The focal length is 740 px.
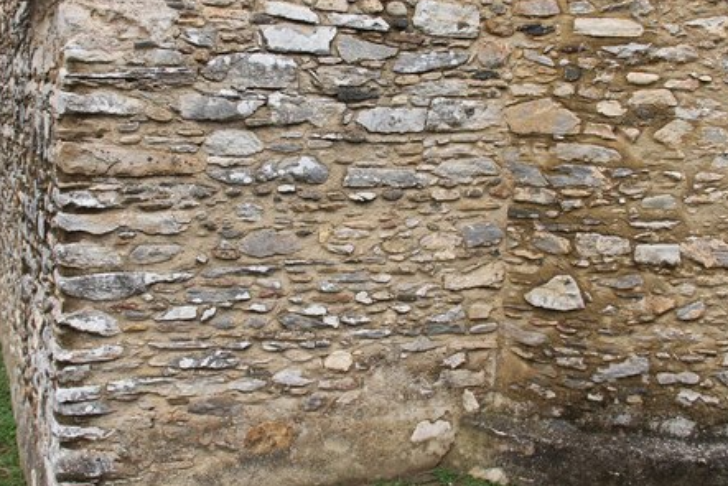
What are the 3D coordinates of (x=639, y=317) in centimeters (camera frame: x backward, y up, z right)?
(-433, -42, 158)

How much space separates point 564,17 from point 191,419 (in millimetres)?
3038

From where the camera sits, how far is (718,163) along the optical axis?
424 centimetres

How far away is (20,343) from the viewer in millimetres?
5229

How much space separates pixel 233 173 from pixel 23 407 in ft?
7.96

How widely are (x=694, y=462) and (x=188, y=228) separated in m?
3.12

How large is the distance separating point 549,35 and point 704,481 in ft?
8.87

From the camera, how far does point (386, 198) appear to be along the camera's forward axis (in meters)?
4.20

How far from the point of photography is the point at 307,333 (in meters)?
4.14

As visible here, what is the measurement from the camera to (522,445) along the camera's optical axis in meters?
4.48

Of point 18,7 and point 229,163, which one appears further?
point 18,7

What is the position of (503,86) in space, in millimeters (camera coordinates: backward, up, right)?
(-4339, 921, 817)

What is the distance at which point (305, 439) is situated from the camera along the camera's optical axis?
426 cm

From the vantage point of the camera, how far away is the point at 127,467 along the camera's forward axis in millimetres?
3837

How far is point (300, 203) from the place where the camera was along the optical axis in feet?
13.2

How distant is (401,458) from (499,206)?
1.62 meters

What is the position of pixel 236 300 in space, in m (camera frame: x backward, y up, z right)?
(-3.96, -0.31, -0.68)

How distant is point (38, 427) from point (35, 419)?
0.16m

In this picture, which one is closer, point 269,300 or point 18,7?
point 269,300

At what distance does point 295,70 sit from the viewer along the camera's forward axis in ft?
12.8

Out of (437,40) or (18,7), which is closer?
(437,40)
